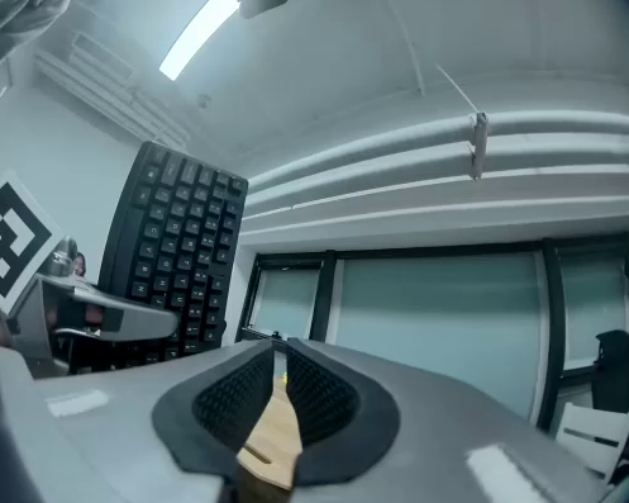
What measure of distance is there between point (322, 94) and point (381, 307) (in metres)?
2.018

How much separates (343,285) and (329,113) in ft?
5.772

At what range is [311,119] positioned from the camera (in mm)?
1871

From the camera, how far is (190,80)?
1359mm

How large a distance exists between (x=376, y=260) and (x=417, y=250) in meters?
0.324

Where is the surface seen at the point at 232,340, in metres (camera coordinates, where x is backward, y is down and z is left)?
(-1.786, 0.949, 0.835)

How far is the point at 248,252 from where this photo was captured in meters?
2.030

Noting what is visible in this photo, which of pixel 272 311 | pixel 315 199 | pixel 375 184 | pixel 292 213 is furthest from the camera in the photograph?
pixel 272 311

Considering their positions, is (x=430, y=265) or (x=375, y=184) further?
(x=430, y=265)

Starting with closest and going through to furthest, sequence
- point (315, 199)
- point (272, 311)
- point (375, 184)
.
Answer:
point (375, 184), point (315, 199), point (272, 311)

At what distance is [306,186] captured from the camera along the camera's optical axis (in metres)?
1.240

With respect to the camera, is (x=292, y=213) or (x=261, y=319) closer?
(x=292, y=213)

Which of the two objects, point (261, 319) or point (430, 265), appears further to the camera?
point (261, 319)

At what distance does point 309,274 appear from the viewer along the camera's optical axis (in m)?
1.807

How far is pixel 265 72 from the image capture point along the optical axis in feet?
4.549

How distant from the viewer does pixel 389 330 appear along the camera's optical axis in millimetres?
1326

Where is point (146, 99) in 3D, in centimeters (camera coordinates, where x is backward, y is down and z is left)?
(-130.1, -180.3, 189.2)

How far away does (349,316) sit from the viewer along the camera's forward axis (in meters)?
1.502

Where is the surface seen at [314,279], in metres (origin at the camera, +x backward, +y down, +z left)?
(-1.763, 0.258, -0.003)

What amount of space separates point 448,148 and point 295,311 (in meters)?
1.648

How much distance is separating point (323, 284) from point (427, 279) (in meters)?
0.800

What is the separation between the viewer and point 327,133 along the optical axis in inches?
71.37

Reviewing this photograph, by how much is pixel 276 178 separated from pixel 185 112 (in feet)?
6.386
